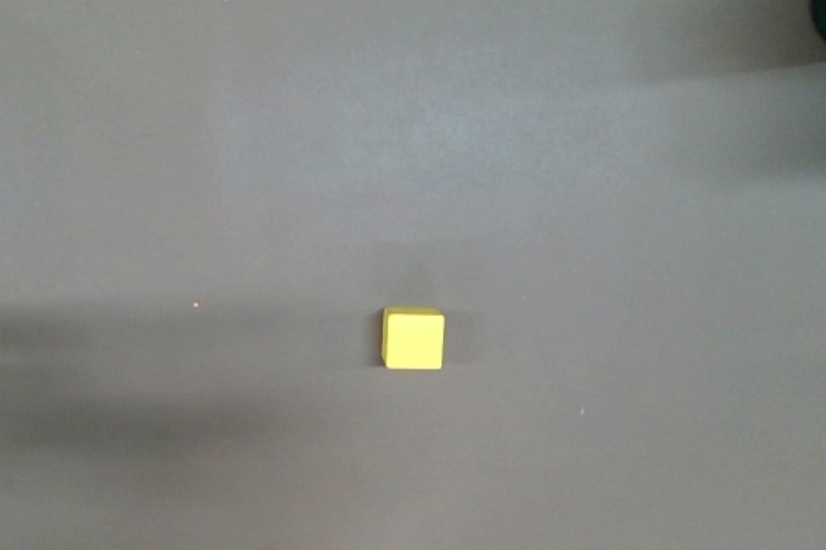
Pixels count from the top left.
Query: Can I get the width of the yellow block seen at (413,345)?
Result: 5.2 cm
